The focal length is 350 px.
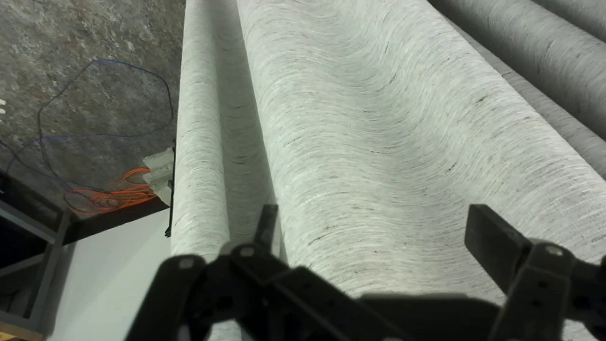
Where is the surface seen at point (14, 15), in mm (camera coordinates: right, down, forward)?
(-1063, -572, 1276)

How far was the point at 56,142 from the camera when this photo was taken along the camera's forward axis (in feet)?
5.565

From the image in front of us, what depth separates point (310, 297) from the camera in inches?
3.40

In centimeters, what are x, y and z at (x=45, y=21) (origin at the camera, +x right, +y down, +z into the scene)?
(-97.6, -56.5, 130.8)

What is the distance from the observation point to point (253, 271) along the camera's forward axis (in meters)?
0.105

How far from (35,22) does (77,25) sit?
0.451ft

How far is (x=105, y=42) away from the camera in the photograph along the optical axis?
1401 mm

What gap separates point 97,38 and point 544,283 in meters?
1.670

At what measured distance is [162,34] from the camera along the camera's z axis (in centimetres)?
141.9

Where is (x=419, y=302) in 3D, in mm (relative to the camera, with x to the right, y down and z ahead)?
(31, 35, 94)

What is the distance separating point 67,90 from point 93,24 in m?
0.350

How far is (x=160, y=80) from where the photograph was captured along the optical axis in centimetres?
156.5

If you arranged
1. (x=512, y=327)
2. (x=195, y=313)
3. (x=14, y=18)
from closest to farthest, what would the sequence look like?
(x=512, y=327) → (x=195, y=313) → (x=14, y=18)

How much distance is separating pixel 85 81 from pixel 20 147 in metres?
0.537

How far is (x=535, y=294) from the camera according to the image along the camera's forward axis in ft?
0.285

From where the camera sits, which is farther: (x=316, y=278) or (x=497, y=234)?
(x=497, y=234)

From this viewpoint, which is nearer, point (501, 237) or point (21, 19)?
point (501, 237)

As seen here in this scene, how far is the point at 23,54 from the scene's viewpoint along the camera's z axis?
1.380m

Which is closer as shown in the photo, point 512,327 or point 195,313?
point 512,327

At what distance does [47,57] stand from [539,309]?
1784 millimetres

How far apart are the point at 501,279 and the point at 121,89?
1.741 m

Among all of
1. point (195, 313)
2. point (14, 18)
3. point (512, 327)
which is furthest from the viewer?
point (14, 18)

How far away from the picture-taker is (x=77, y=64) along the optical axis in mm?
1446
